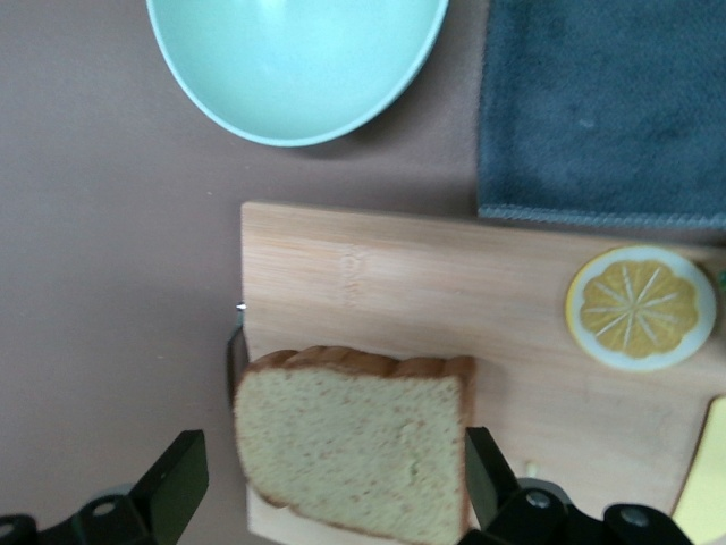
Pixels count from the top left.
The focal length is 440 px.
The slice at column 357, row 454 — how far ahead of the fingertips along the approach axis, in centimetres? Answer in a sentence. It's 7.9 centimeters.
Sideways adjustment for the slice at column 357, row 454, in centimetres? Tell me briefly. 0.7 centimeters to the right or so.
